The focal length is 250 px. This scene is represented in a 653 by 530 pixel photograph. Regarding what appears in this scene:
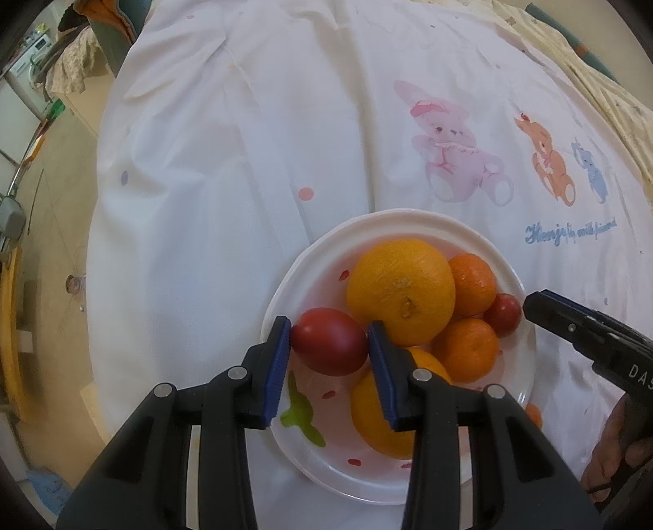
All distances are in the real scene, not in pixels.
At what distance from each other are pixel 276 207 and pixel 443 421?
5.86 inches

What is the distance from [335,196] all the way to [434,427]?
152mm

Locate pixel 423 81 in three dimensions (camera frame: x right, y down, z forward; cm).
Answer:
(11.2, -21.3, 22.2)

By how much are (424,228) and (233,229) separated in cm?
12.6

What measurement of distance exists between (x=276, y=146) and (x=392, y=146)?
0.092 m

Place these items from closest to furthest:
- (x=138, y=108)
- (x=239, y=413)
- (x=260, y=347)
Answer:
(x=239, y=413) → (x=260, y=347) → (x=138, y=108)

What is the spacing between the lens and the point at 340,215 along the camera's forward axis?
170 millimetres

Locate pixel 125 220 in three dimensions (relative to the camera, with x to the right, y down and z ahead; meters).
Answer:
(-0.134, -0.029, 0.128)

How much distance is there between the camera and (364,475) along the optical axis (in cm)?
11.6

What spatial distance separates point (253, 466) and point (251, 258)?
128mm

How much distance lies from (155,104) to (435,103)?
0.911 feet

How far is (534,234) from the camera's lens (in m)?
0.181

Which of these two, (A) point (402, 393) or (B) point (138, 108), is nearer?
(A) point (402, 393)

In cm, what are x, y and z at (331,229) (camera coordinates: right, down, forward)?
(0.3, -2.3, 16.6)

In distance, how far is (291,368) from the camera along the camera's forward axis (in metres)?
0.137

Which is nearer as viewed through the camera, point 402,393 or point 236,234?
point 402,393

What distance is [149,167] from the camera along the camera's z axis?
13.6 cm

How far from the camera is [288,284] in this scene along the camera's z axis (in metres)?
0.140

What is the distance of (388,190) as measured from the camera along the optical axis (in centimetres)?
17.7

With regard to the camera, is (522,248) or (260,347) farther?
(522,248)

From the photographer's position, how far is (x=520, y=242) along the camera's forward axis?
0.177 metres

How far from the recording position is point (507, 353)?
15.3 centimetres

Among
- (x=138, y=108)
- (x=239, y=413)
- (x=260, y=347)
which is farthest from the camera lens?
(x=138, y=108)
